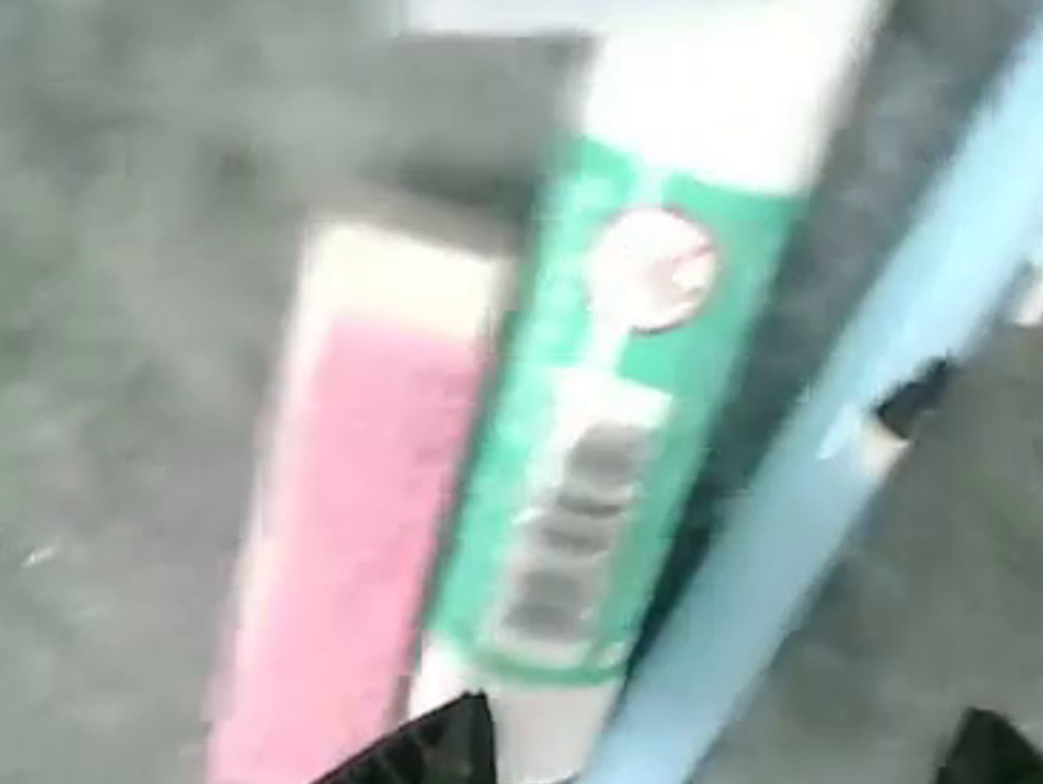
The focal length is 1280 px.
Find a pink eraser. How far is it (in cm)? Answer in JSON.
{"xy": [400, 295], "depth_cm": 10.6}
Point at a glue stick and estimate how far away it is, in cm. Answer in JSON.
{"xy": [705, 112], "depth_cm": 9.9}
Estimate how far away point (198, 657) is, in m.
0.141
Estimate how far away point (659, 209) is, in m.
0.102
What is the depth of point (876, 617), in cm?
13.6
